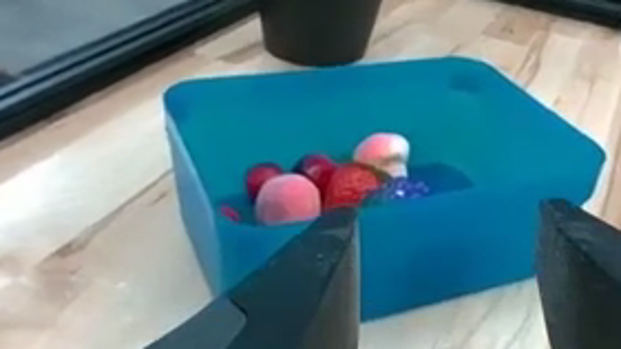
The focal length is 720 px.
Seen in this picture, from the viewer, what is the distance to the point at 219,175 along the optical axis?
0.38m

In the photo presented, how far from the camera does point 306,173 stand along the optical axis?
1.239 feet

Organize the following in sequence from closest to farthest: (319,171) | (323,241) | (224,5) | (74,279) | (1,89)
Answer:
(323,241), (74,279), (319,171), (1,89), (224,5)

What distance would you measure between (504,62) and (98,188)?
35.8 cm

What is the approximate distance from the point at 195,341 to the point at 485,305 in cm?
29.0

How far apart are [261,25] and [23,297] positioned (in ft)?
1.02

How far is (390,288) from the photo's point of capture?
312 mm

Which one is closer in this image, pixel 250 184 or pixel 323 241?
pixel 323 241

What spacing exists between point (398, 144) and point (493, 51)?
0.27m

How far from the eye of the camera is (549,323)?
0.10m

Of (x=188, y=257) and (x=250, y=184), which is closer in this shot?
(x=188, y=257)

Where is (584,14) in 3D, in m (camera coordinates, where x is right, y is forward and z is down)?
(0.286, 0.710, -0.166)

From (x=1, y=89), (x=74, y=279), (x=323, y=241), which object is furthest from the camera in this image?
(x=1, y=89)

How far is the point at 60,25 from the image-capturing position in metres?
2.76

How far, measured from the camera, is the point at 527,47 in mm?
629

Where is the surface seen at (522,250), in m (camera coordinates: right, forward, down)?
(0.101, 0.337, 0.036)

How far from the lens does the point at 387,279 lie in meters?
0.31

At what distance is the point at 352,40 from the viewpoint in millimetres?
550

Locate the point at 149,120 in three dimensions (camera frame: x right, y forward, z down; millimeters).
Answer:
(-100, 459, -35)

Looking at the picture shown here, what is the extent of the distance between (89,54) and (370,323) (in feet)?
0.94

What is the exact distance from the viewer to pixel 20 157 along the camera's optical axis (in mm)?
412

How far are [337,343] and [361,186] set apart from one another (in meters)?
0.28

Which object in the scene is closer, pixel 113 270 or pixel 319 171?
pixel 113 270
